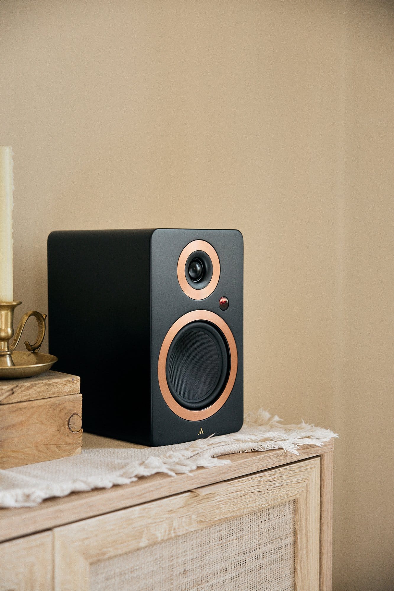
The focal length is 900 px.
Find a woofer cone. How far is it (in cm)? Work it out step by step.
Pixel: (163, 365)
Endpoints: (190, 419), (203, 309)
Size in the image = √((203 - 190)² + (419 - 309)²) = 111 px
Real size ≈ 13.9 cm
Depth = focal length × real size / size in the image = 900 × 13.9 / 111 = 112.7 cm
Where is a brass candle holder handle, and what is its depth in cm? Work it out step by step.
Pixel: (22, 326)
Endpoints: (11, 352), (38, 312)
Size in the image = √((38 - 11)² + (352 - 312)²) = 48 px
Real size ≈ 6.0 cm
Depth = focal length × real size / size in the image = 900 × 6.0 / 48 = 112.5 cm
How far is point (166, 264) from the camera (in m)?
1.09
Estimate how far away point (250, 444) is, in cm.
110.8
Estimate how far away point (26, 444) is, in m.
1.03
